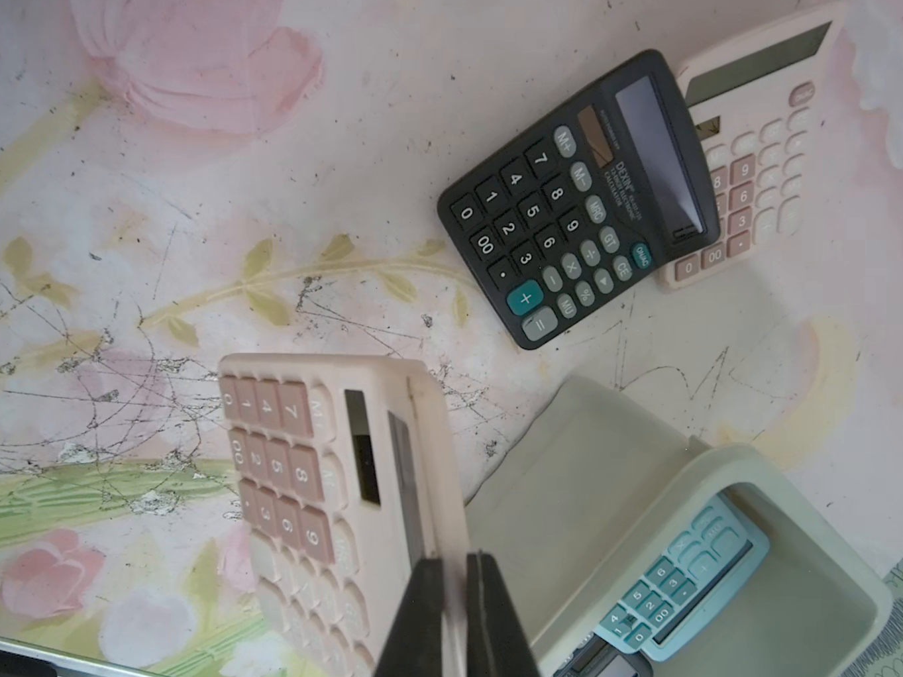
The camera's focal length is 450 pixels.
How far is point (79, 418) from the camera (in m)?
0.26
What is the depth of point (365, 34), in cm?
23.7
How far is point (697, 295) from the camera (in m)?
0.34
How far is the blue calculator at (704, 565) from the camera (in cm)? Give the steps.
Physical size ≈ 12.1 cm
Edges: (628, 652), (747, 517)
Size in the image = √((747 - 628)² + (652 - 517)²) = 180 px
Distance = focal length · physical size / size in the image = 450 · 12.1 / 180 = 30.2 cm
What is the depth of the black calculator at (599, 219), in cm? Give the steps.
Physical size ≈ 11.8 cm
Edges: (540, 120), (637, 282)
Size in the image = √((637 - 540)² + (282 - 120)²) = 189 px
Distance = focal length · physical size / size in the image = 450 · 11.8 / 189 = 28.1 cm
